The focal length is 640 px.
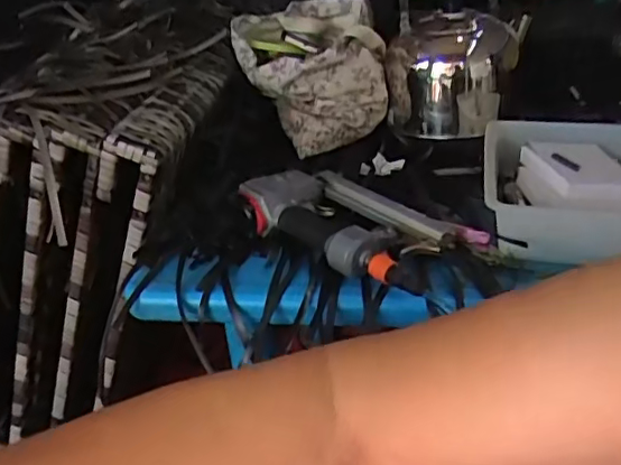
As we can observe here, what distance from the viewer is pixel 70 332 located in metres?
0.881

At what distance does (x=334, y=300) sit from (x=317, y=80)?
39.2 cm

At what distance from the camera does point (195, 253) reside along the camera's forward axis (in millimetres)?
785

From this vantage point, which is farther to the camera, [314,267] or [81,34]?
[81,34]

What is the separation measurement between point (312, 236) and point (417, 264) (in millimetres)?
135

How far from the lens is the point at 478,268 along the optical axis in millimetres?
711

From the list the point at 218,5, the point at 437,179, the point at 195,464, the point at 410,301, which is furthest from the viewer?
the point at 218,5

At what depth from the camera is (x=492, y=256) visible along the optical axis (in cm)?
73.1

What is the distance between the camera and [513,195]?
2.763ft

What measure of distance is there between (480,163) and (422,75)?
0.161 m

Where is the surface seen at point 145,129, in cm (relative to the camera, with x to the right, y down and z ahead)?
(-18.7, -11.6, 71.9)

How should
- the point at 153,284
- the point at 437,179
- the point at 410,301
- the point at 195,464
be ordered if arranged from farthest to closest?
1. the point at 437,179
2. the point at 153,284
3. the point at 410,301
4. the point at 195,464

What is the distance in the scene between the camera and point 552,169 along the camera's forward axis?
0.801 meters

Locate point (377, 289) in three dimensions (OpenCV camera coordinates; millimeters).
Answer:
(71, 61, 677)

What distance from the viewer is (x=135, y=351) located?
2.825 feet

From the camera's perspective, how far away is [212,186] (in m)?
0.852

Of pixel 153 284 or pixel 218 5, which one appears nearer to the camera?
pixel 153 284

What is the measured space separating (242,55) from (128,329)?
44.4 centimetres

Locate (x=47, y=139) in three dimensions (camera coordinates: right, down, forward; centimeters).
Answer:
(-30.6, -10.8, 74.2)

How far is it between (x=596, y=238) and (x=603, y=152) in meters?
0.221

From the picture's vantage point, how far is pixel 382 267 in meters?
0.674

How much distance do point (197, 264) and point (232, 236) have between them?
5.6 centimetres

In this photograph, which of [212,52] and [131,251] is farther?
[212,52]
